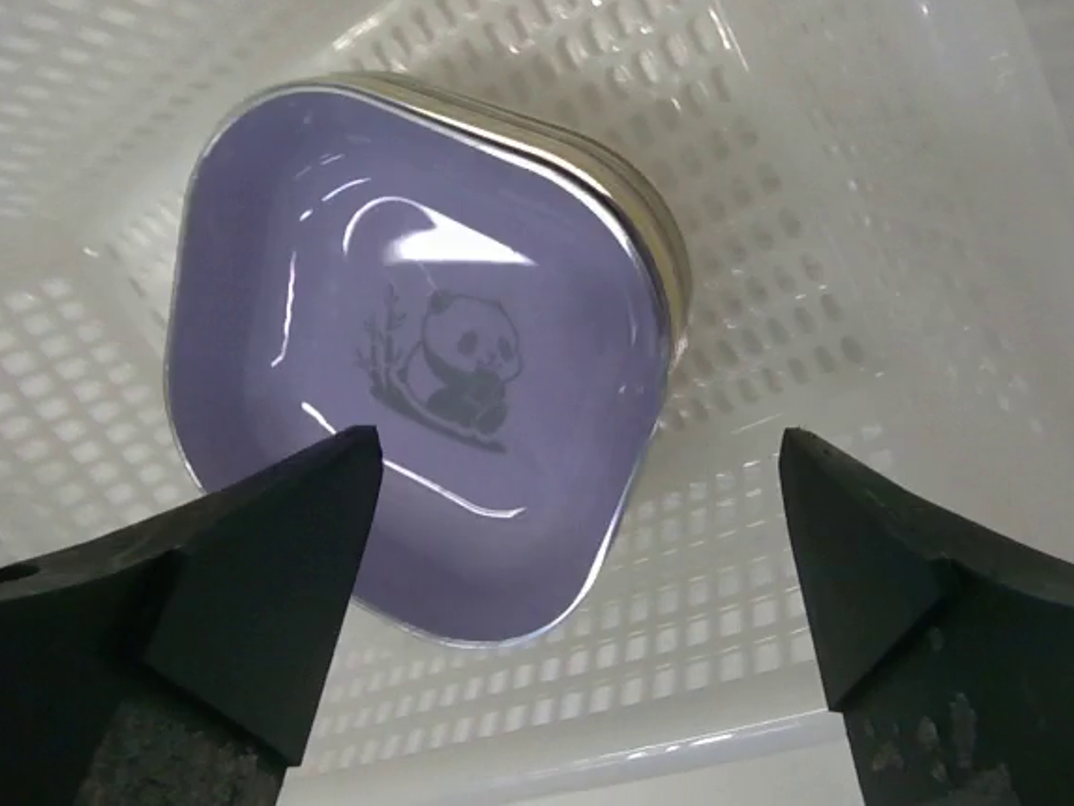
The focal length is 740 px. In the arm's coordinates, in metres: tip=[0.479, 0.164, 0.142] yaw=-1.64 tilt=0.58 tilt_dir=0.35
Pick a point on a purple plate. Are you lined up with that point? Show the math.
Purple plate: at (387, 270)
Going straight down, the gripper lands at: (634, 360)
Error right in the picture ~ -0.079 m
Error up in the picture ~ 0.016 m
Picture right, in the arm's axes = (cos(yaw), sin(yaw)) = (cos(-1.64), sin(-1.64)) = (-0.069, -0.998)
Picture up, in the arm's axes = (-sin(yaw), cos(yaw)) = (0.998, -0.069)
Move = error right * picture right + error up * picture up = -0.079 * (-0.069, -0.998) + 0.016 * (0.998, -0.069) = (0.021, 0.078) m
New position = tip + move = (0.479, 0.164) + (0.021, 0.078) = (0.500, 0.242) m
Distance to move = sqrt(0.021**2 + 0.078**2) = 0.081 m
Lined up (within 0.02 m)? 0.081 >= 0.02, so no
